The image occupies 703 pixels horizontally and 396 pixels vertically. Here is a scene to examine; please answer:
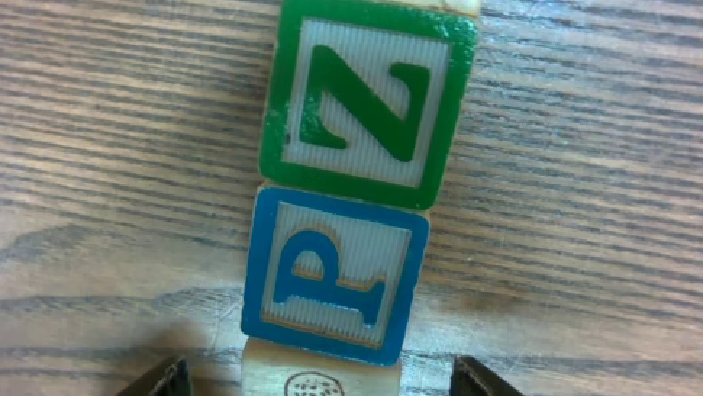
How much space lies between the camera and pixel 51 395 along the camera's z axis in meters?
0.131

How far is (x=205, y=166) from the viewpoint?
0.110m

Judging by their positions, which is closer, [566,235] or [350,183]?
[350,183]

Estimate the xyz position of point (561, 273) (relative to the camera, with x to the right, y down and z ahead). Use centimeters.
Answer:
(4.8, 1.7, 11.0)

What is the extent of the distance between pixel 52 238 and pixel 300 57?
0.090m

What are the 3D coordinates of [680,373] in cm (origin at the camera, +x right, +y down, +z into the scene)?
(7.6, 4.1, 11.3)

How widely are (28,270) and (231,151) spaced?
69 millimetres

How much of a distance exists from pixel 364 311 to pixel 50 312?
3.79 inches

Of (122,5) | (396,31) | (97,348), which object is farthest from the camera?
(97,348)

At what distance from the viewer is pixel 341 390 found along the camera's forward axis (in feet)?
0.290

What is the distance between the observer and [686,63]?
3.83 inches

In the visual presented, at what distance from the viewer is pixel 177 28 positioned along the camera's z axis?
0.102 m

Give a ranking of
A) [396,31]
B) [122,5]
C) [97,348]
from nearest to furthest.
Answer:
[396,31], [122,5], [97,348]

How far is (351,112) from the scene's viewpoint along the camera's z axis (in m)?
0.075

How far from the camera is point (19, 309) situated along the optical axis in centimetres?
12.4

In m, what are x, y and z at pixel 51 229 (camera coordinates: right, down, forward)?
(-0.079, 0.008, 0.117)

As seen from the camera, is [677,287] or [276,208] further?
[677,287]

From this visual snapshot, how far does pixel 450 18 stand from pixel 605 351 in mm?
89

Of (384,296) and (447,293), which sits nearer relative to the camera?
(384,296)

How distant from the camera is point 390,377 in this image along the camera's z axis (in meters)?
0.087

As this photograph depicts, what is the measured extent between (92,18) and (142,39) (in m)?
0.013

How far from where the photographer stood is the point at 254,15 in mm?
101
